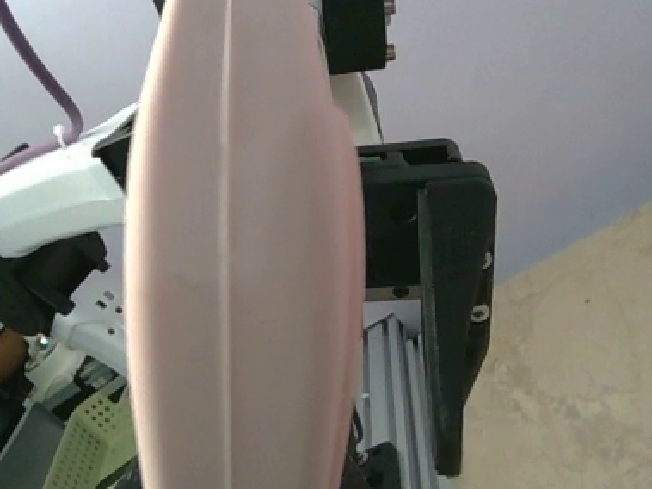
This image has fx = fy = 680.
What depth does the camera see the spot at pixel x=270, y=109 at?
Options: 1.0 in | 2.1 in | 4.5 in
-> 2.1 in
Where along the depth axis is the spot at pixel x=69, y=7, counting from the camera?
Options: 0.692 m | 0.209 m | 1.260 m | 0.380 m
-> 0.692 m
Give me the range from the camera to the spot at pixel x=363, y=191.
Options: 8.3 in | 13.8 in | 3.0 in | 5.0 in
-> 8.3 in
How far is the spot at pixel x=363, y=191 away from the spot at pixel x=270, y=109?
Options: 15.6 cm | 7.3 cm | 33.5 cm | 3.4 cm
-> 15.6 cm
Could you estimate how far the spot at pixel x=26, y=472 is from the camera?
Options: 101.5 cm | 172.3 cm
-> 101.5 cm
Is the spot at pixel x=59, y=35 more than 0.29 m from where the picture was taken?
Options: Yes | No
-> Yes
